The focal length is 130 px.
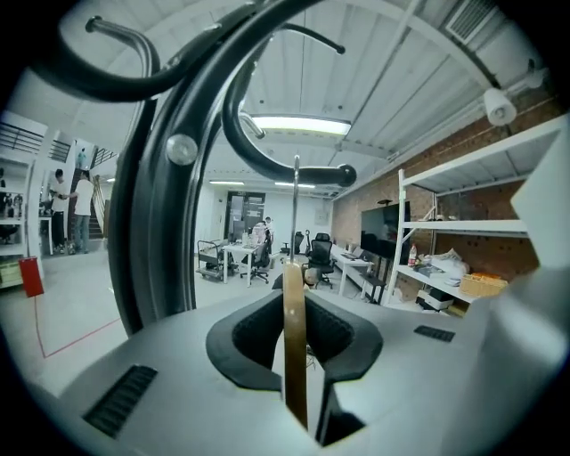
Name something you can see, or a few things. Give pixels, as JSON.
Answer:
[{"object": "hanger", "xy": [296, 347]}]

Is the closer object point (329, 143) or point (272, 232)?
point (329, 143)

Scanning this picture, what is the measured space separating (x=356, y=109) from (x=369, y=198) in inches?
80.72

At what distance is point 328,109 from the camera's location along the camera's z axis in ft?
4.674

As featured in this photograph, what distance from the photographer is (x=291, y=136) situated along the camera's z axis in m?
2.060

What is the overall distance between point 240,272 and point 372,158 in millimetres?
4012

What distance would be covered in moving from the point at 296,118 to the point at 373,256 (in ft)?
8.382

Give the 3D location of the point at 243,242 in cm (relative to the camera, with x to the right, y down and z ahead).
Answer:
(-96.1, 36.5, 285.3)

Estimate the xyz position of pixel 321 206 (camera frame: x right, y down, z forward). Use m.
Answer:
(1.266, -0.753, 4.944)

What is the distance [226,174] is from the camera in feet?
13.665

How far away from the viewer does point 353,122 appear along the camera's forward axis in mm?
1572

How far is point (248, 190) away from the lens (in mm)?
4807

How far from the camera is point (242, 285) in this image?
2531 millimetres

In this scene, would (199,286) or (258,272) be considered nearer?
(199,286)

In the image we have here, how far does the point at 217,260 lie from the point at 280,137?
8.493 feet

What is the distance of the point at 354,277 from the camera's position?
3.057 metres

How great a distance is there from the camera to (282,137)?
207.0cm

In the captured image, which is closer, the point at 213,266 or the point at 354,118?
the point at 354,118
